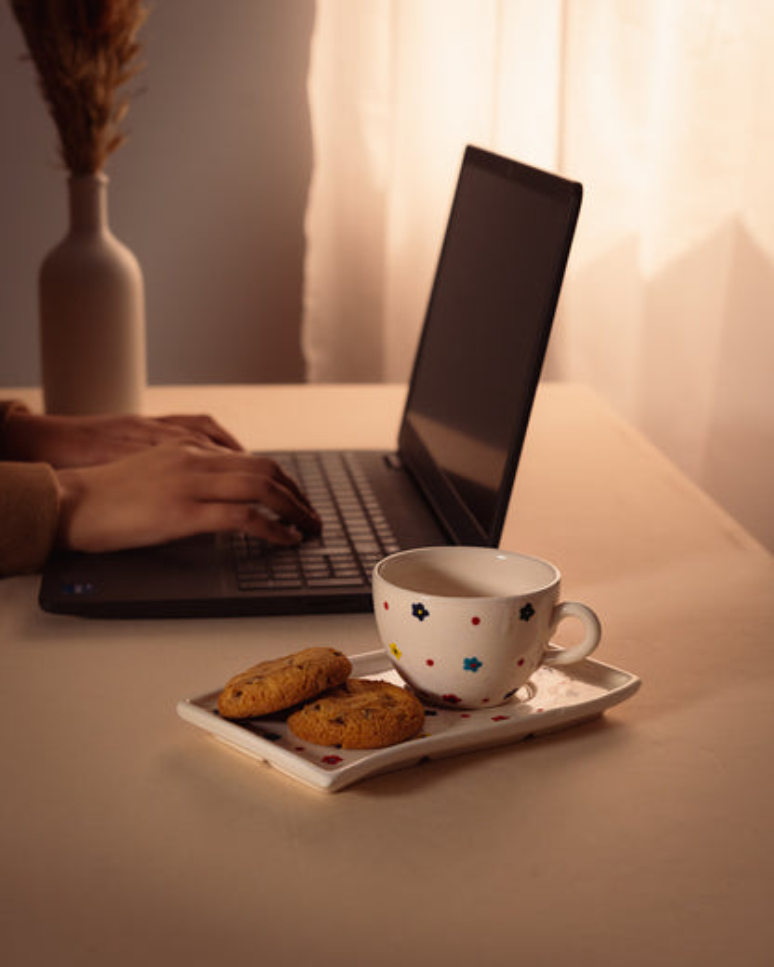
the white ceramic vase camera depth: 61.4in
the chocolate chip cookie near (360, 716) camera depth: 36.5in
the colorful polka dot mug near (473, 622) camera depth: 37.5in
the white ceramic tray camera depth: 37.2in
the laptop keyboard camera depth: 48.8in
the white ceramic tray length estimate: 9.0in
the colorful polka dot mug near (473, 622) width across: 3.2in
